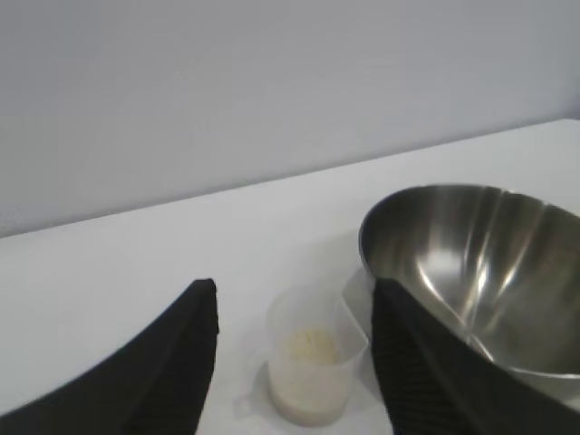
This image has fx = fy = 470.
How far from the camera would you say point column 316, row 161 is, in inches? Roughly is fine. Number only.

25

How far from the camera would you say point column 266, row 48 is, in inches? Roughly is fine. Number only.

20

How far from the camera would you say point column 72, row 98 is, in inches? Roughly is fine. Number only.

18

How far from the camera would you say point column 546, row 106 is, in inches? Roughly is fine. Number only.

31

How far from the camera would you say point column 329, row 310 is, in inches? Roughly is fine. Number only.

15

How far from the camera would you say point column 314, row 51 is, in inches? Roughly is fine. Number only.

22

